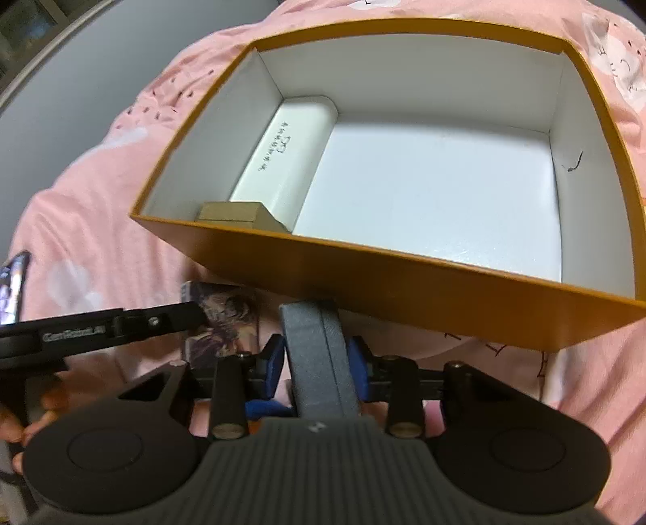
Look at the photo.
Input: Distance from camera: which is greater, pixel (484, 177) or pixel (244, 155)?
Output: pixel (244, 155)
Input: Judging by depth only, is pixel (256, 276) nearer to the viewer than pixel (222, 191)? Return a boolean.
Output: true
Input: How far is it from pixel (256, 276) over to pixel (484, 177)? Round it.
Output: approximately 21cm
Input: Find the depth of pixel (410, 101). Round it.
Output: approximately 25cm
